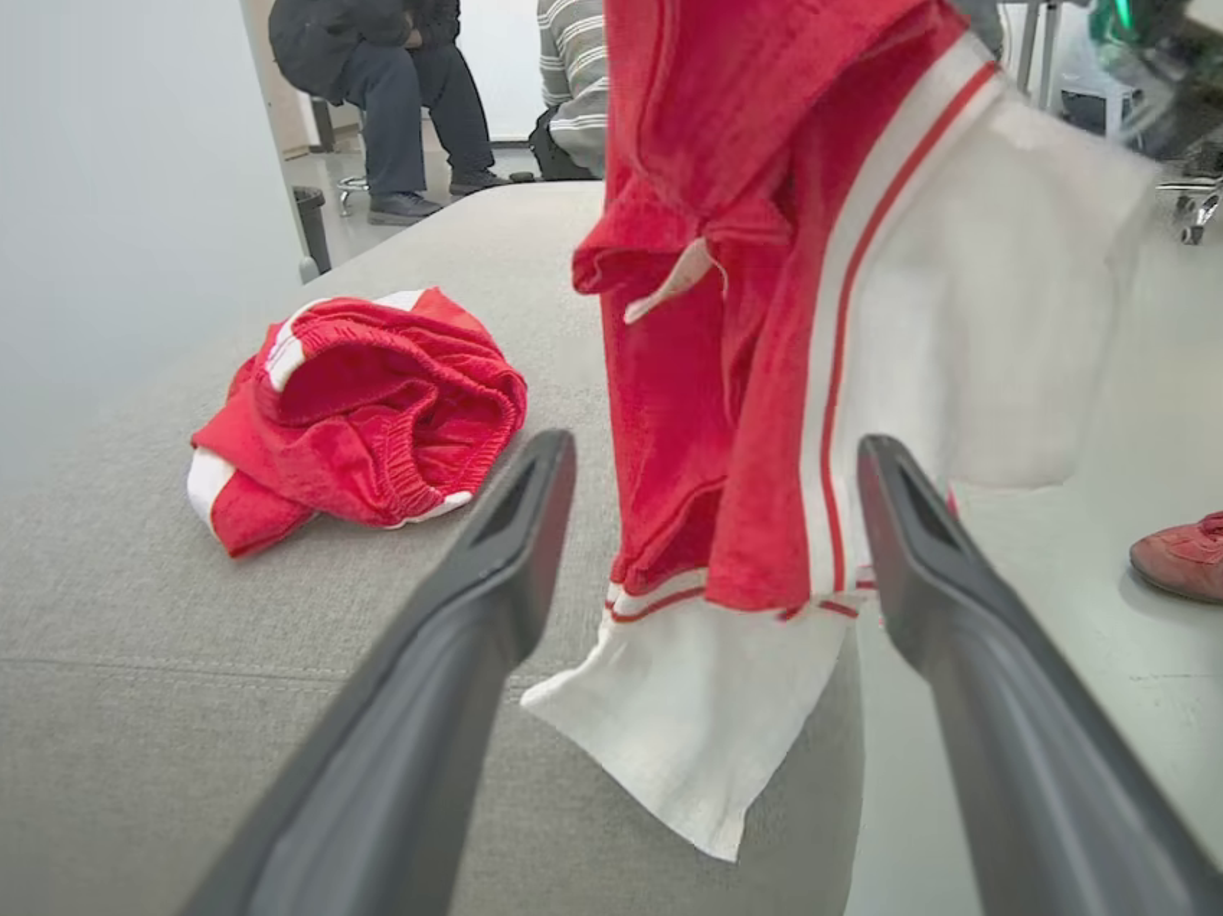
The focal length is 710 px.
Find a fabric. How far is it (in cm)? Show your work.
Location: (370, 416)
Edge pixels: (194, 444), (525, 381)
Size in pixels = sqrt((525 - 194)^2 + (444 - 381)^2) = 337 px
Real size: about 16.8 cm
Depth = focal length * real size / size in pixels = 710 * 16.8 / 337 = 35.4 cm
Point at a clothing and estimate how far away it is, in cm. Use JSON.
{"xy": [575, 85], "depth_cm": 186.3}
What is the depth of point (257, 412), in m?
0.35
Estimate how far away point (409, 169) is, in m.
2.28
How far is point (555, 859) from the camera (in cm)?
30.3
